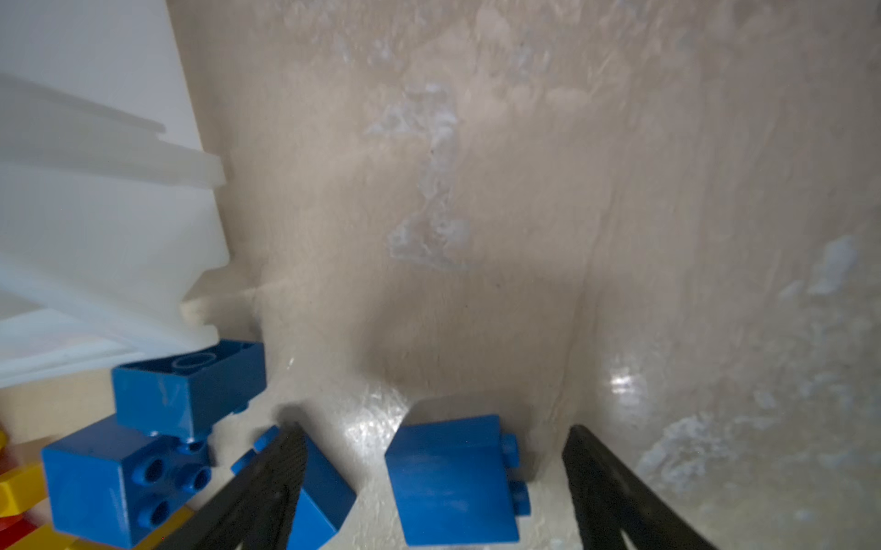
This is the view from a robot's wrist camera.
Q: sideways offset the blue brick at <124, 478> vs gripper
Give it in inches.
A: 4.3 to the left
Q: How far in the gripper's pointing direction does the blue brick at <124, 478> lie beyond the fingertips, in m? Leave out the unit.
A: 0.006
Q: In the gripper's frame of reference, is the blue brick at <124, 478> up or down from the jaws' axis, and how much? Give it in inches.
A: 0.9 down
